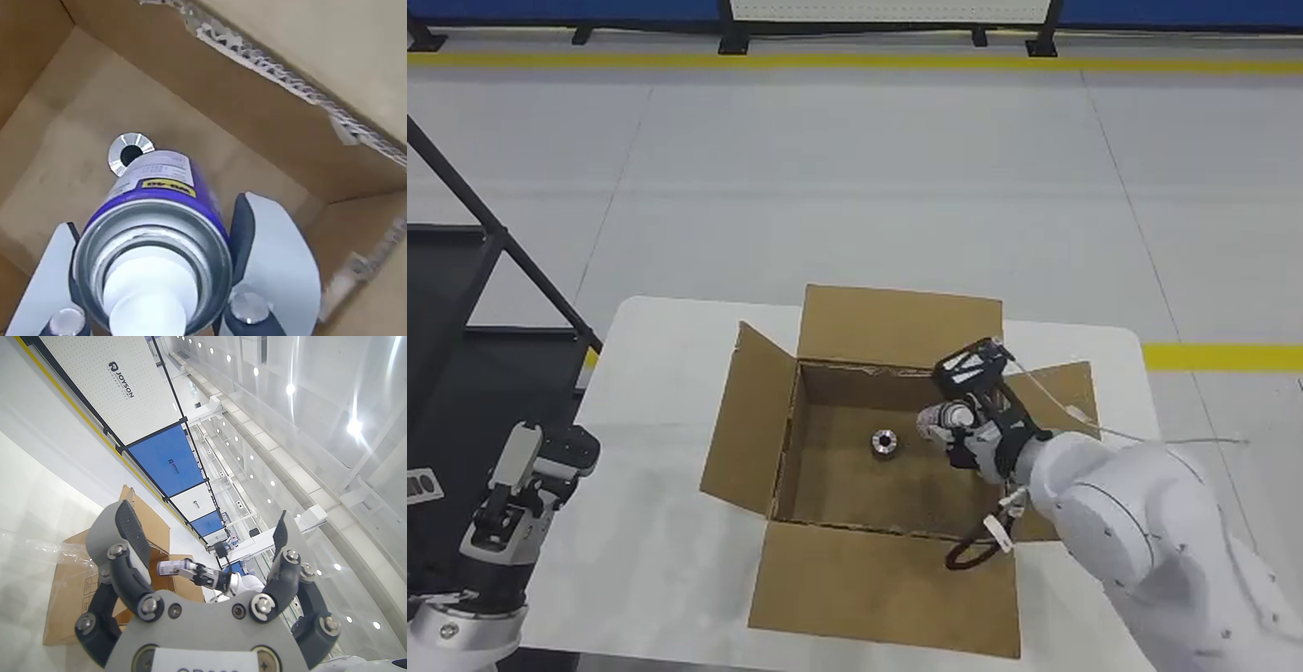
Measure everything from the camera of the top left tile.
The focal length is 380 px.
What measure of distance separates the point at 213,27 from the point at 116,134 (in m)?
0.176

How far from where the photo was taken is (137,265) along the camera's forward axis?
0.090 meters

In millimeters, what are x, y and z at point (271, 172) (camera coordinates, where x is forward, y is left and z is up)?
(358, -59, -9)

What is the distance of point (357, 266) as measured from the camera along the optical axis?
203 mm

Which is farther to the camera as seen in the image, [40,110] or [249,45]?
[40,110]

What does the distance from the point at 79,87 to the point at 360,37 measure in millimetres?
255

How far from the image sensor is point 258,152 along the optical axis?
14.17 inches

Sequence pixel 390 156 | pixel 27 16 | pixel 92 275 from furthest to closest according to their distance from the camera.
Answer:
pixel 27 16 → pixel 390 156 → pixel 92 275

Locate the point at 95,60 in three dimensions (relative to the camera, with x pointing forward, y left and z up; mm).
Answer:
(369, 105, 99)

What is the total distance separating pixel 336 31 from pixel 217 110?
14.0 centimetres

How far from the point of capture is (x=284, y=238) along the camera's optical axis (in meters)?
0.106

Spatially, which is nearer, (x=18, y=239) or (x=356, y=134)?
(x=356, y=134)

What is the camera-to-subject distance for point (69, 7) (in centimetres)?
33.3

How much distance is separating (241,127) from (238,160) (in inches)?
1.60

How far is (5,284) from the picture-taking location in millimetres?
302

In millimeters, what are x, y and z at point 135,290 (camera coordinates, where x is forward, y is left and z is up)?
(85, 16, -29)

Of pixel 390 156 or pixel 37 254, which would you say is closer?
pixel 390 156

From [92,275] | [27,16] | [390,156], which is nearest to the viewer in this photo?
[92,275]

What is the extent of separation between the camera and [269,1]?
0.686 feet

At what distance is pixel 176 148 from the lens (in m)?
0.359

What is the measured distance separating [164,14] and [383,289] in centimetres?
18.9

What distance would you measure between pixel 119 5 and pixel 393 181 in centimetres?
20.2

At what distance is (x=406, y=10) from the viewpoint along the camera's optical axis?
0.671ft
